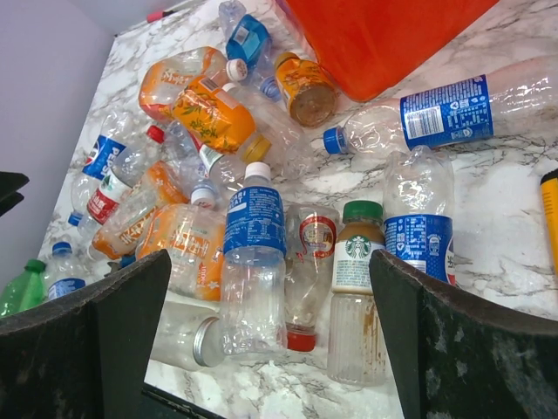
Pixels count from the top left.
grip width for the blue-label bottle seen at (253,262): 0.060 metres
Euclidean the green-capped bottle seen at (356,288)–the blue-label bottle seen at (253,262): 0.102 metres
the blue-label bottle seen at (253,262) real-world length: 0.204 metres
